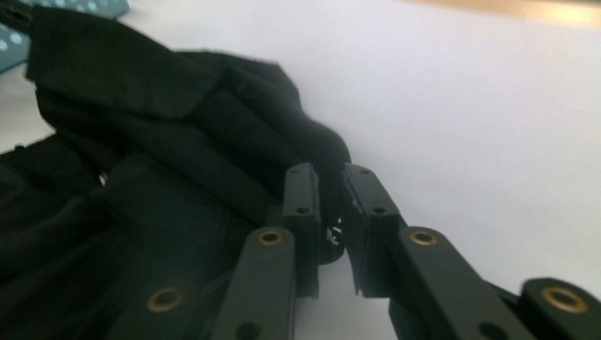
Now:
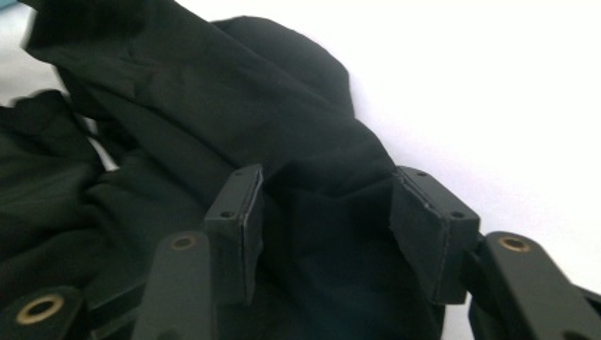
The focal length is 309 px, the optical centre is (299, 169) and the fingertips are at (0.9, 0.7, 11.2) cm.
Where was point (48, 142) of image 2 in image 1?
[59, 182]
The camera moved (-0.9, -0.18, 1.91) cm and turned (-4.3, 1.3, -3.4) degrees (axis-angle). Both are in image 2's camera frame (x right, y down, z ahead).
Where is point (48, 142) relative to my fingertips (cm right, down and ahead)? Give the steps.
In image 1: (59, 182)
Lens distortion: small
With the camera's turn undone = (59, 182) rotated by (4.3, -1.3, 3.4) degrees = (48, 144)
Disparity in y = 144 - 142 = 2 px, too small to triangulate
Depth by eye ≈ 19.1 cm
Right of the camera ≈ -15.7 cm
Down from the camera ≈ -1.7 cm
Offset = (right, down, depth) - fingertips = (-15.7, -1.7, 19.1) - (0.9, 0.7, 11.2) = (-16.6, -2.4, 7.9) cm
Between the fingers? no
